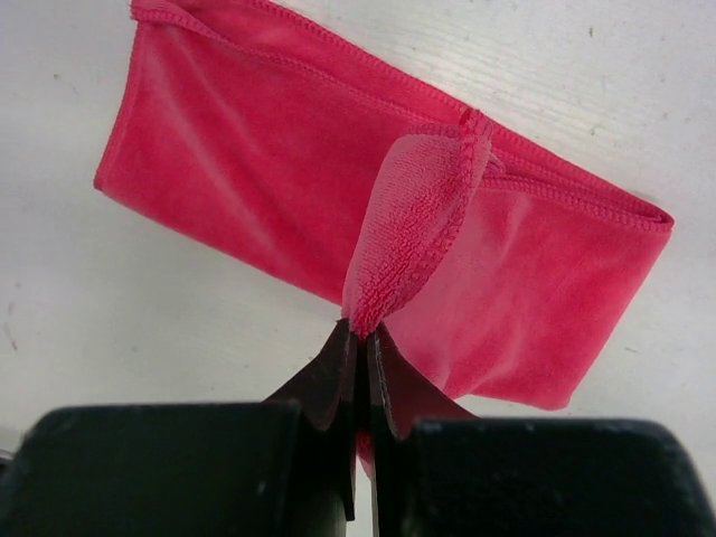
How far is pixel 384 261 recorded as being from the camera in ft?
0.425

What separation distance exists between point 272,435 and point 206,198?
10.36 inches

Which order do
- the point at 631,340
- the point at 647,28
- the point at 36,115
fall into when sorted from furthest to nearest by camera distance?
the point at 631,340, the point at 36,115, the point at 647,28

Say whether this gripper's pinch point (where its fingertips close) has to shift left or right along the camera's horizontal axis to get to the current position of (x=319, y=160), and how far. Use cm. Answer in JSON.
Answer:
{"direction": "left", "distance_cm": 2.7}

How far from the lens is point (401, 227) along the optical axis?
0.130 metres

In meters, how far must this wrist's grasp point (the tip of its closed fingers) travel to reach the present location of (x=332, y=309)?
0.164

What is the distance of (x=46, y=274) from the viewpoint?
1.028 feet

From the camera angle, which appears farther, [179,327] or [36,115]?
[179,327]

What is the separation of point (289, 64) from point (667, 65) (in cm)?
21.1

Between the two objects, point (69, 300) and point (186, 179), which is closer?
point (186, 179)

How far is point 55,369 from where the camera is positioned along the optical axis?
34.6cm

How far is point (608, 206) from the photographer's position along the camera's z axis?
0.862 feet

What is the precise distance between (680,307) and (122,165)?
0.374 m

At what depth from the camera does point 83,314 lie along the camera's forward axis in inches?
12.80

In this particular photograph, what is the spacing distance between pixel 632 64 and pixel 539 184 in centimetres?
8.1

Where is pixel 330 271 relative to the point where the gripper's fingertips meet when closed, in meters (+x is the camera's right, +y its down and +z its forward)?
(-0.022, -0.021, 0.140)

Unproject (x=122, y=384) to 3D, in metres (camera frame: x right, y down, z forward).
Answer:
(-0.195, 0.087, 0.348)

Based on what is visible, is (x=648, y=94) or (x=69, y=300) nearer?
(x=648, y=94)

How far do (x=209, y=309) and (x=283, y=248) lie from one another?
0.266 ft

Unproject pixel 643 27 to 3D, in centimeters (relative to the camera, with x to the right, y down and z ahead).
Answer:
(15.0, -13.5, 23.6)

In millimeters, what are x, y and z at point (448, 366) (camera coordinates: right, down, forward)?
(51, 57, 279)

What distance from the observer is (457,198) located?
127 mm

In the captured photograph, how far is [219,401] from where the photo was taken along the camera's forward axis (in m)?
0.348

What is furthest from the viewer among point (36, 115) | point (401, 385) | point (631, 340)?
point (631, 340)

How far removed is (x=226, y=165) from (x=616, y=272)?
0.820 ft

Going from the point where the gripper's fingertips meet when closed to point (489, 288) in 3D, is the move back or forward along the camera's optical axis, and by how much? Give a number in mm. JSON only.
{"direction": "forward", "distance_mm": 120}

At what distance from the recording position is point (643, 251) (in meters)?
0.271
